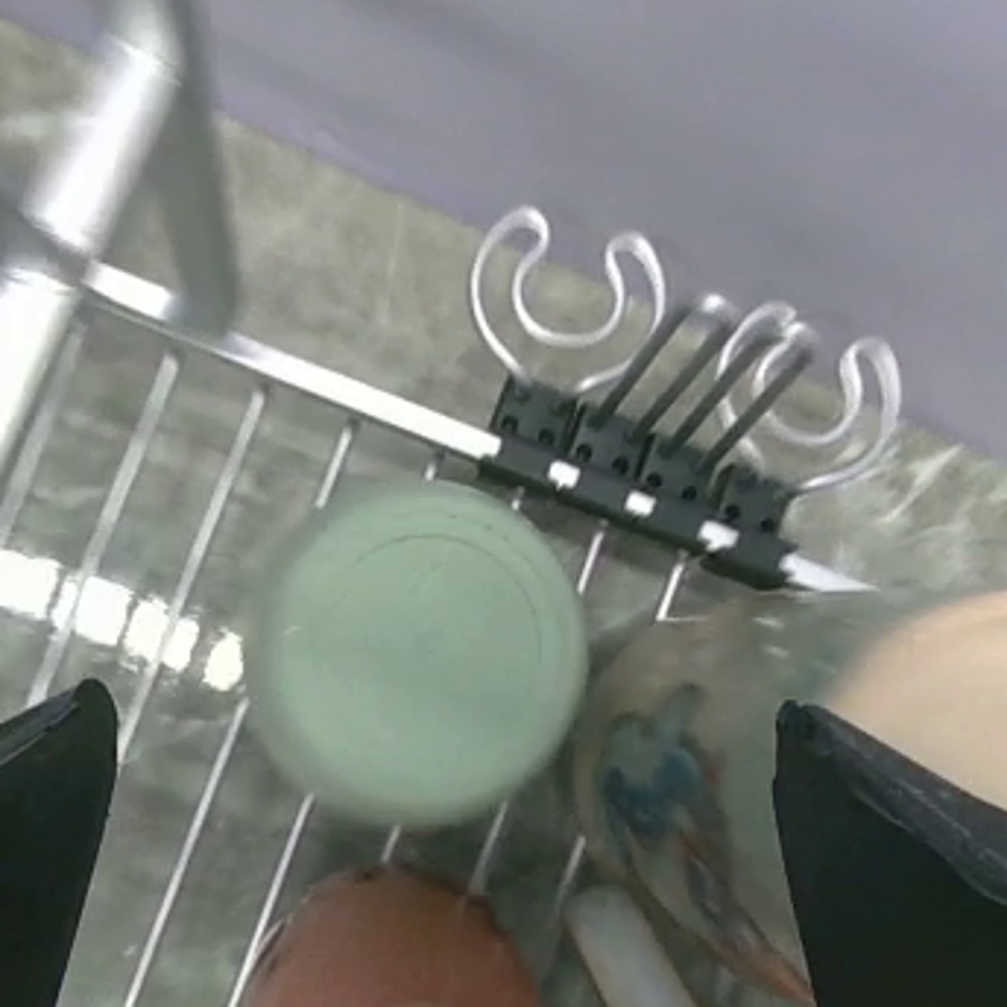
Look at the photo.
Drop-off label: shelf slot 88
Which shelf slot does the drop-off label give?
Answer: Slot 88
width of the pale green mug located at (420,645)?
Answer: 56 millimetres
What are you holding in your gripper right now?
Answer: Nothing, it's empty.
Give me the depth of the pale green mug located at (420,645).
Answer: 184 millimetres
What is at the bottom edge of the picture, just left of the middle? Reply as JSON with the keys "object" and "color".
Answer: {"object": "rounded item, partly out of view", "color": "reddish brown"}
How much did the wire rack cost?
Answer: I can't tell the rack's price from a photo.
